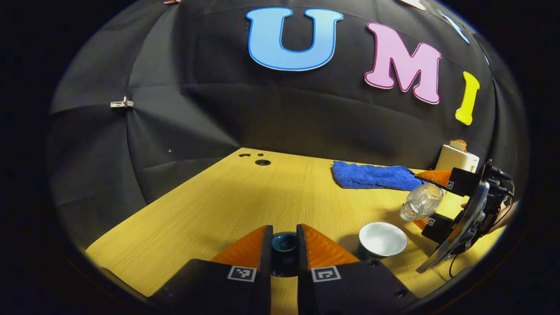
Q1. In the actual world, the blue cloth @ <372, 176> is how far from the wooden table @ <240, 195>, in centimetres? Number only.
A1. 37.9

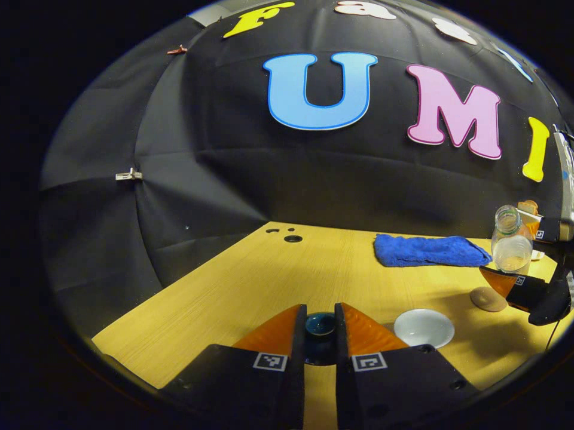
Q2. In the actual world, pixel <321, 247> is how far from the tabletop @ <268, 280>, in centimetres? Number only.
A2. 20.4

